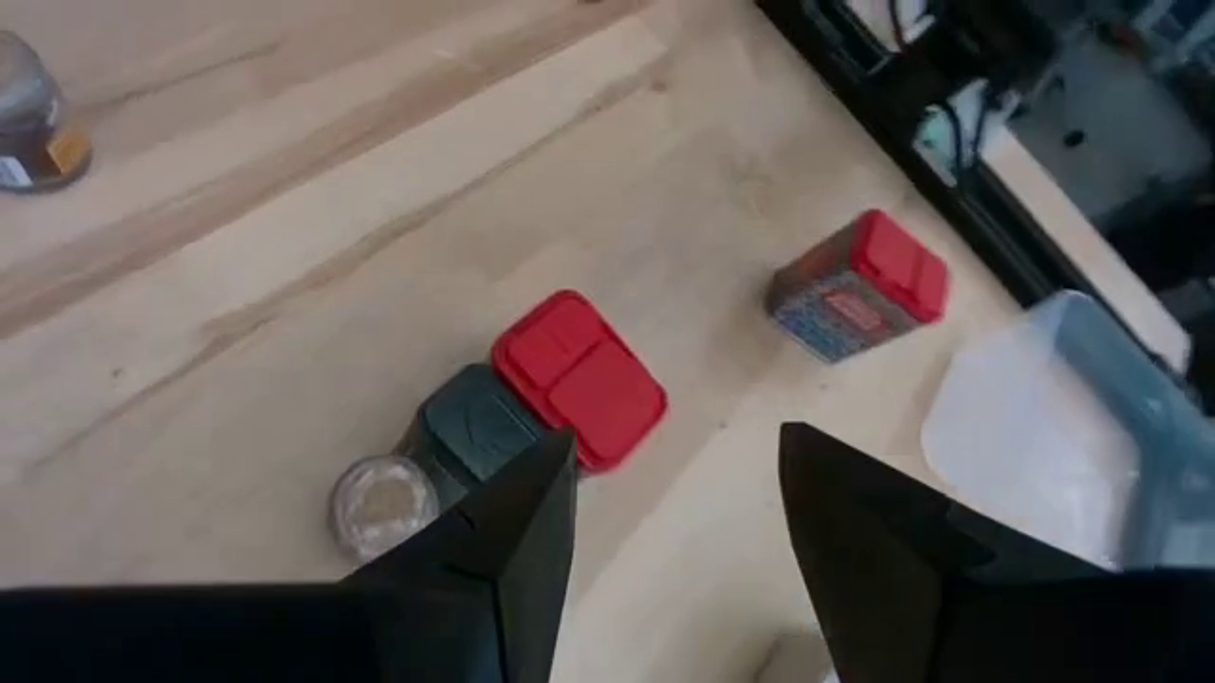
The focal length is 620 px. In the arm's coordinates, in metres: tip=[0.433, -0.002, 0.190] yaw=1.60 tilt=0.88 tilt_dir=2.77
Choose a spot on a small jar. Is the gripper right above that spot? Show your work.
Small jar: pixel (44, 141)
Spot straight below the gripper: (444, 550)
Gap right in the image ≈ -0.172 m
Gap up in the image ≈ 0.136 m
Image right, in the arm's axes = (cos(yaw), sin(yaw)) = (cos(1.60), sin(1.60)) = (-0.029, 1.000)
Image up, in the arm's axes = (-sin(yaw), cos(yaw)) = (-1.000, -0.029)
Move = gap right × image right + gap up × image up = -0.172 × (-0.029, 1.000) + 0.136 × (-1.000, -0.029) = (-0.131, -0.176) m
Target = tip + move = (0.433, -0.002) + (-0.131, -0.176) = (0.302, -0.178) m
Length of the move = √((-0.131)² + (-0.176)²) = 0.219 m
Lined up (within 0.02 m)? 0.219 ≥ 0.02, so no
